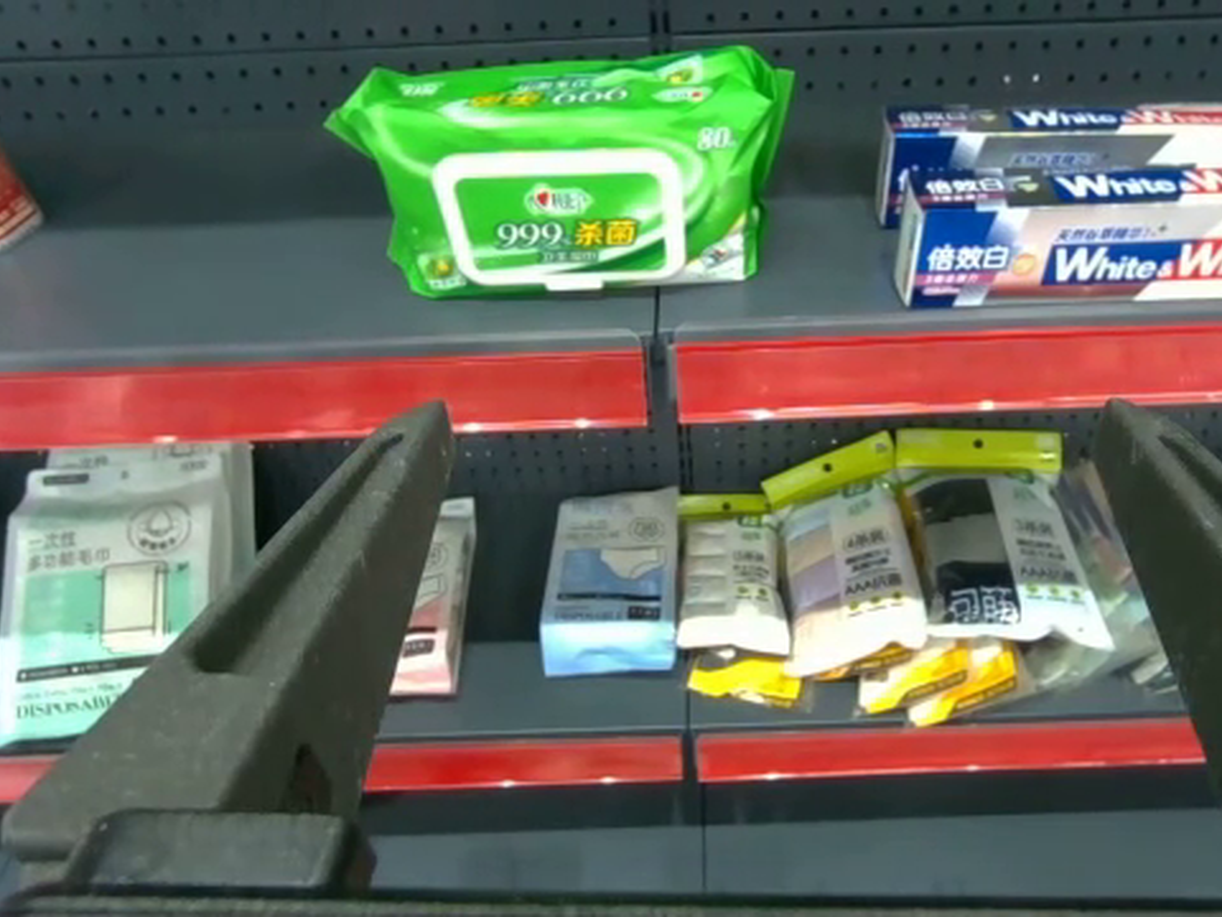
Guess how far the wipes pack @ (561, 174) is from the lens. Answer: 38.8 centimetres
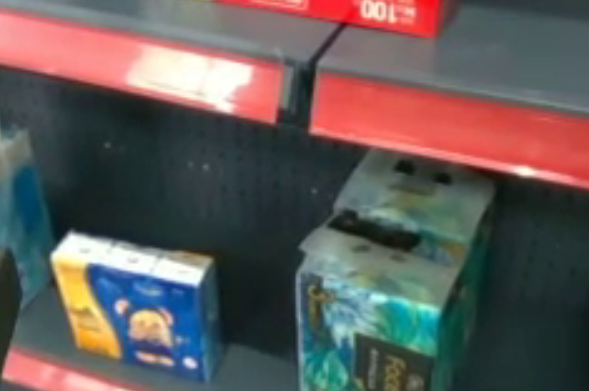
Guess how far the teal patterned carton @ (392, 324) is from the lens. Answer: 69.9 centimetres
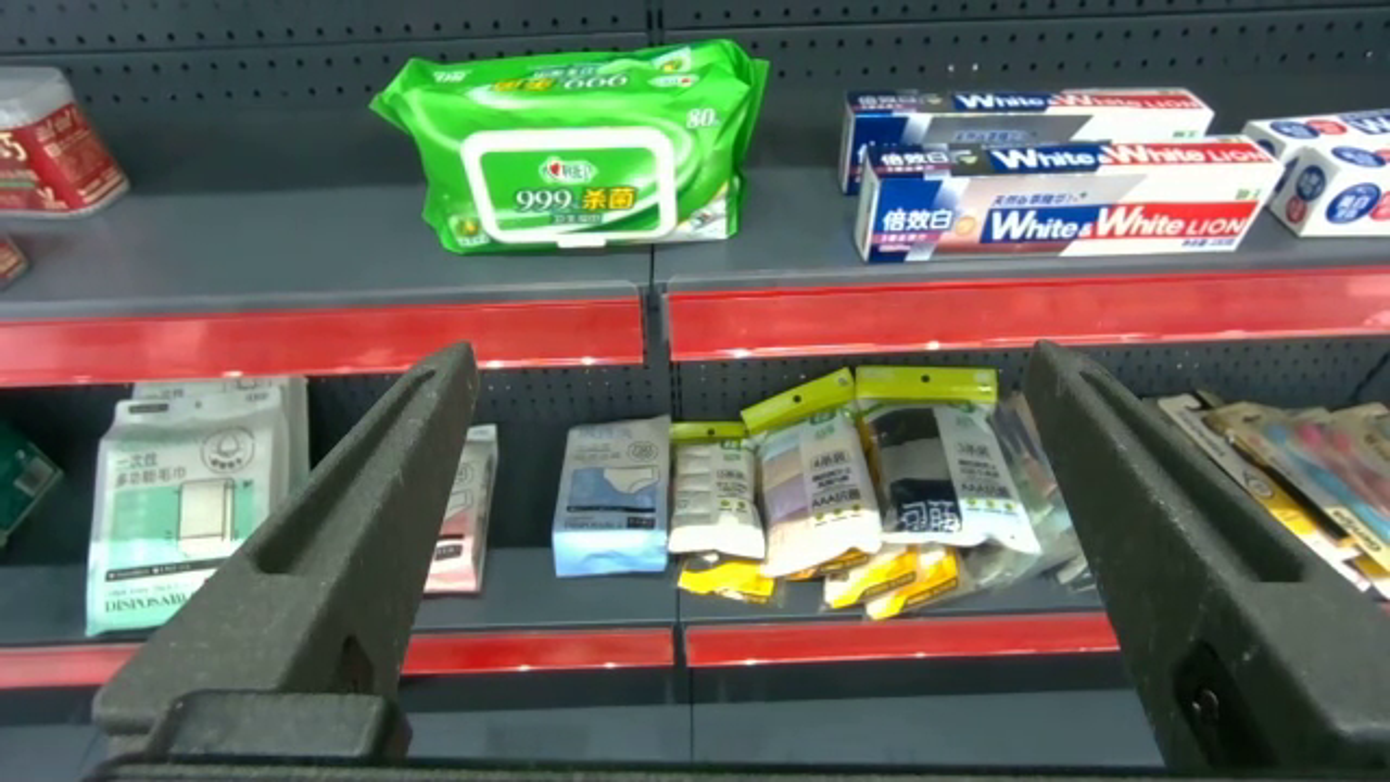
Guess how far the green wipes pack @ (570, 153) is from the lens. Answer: 39.1 centimetres
